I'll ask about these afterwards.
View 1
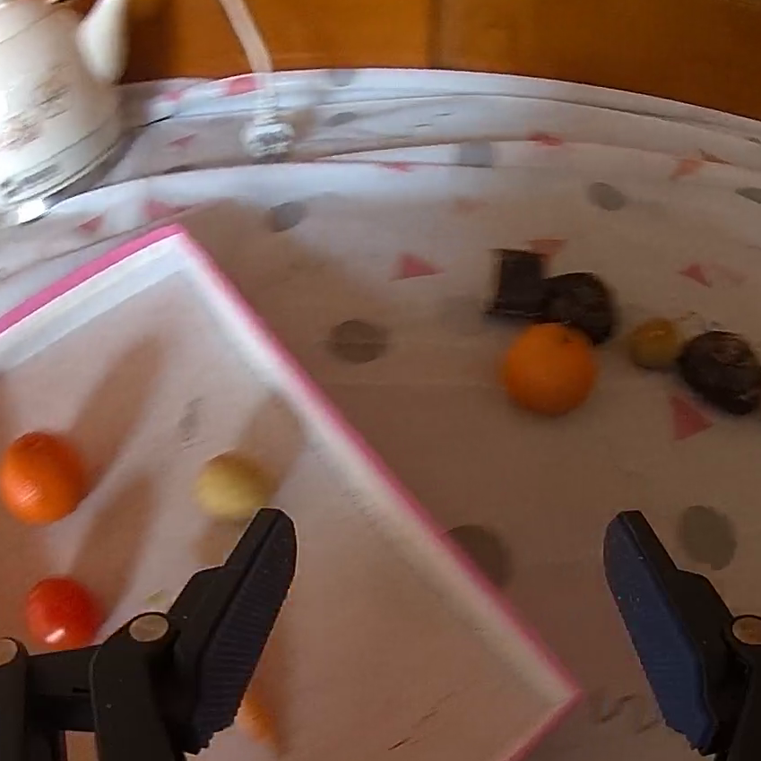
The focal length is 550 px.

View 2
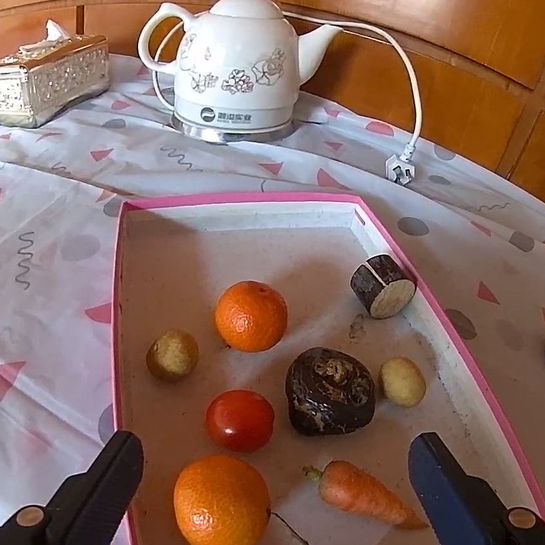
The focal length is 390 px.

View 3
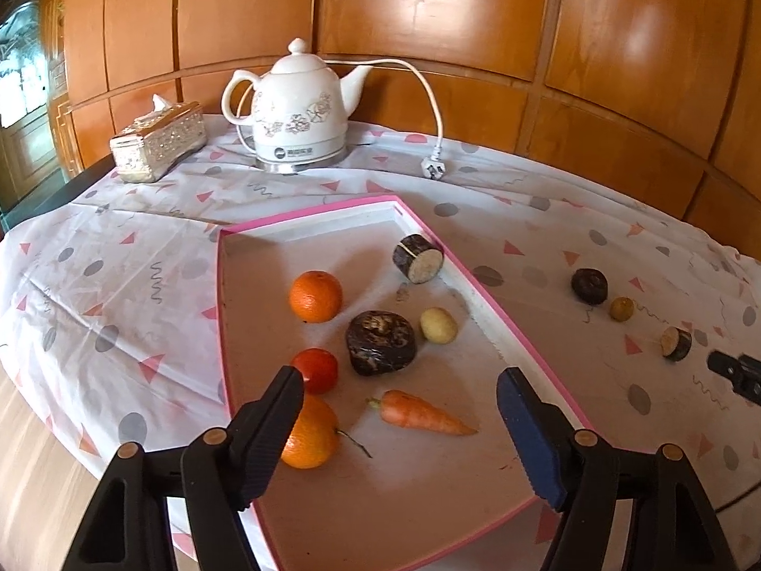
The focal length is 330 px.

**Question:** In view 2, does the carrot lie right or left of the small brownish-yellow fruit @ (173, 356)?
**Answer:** Right.

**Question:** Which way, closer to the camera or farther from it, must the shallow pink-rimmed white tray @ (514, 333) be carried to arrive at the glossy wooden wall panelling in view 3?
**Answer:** Farther.

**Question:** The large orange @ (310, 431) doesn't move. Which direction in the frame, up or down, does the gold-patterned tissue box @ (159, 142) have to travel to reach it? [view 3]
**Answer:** Down.

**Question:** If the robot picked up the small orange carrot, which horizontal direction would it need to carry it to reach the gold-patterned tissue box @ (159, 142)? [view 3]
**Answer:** Left.

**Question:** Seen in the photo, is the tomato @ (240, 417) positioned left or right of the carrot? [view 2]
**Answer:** Left.

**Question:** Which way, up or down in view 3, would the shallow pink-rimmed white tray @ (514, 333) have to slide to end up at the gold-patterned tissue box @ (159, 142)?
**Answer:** Up.

